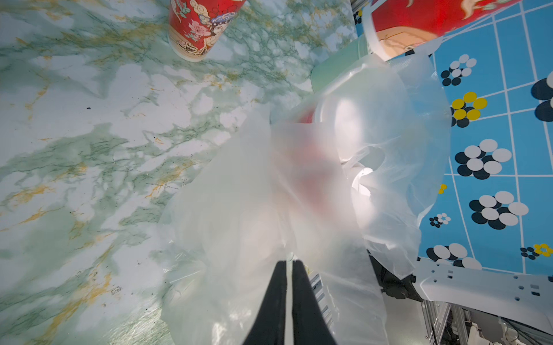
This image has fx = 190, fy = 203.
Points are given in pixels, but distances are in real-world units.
[INFO] Euclidean distance point (213, 53) to point (104, 128): 0.20 m
[INFO] camera range to point (104, 128): 0.24 m
[INFO] camera-to-point (491, 23) distance: 0.49 m
[INFO] camera proximity point (213, 53) vs point (187, 267): Point (187, 267)
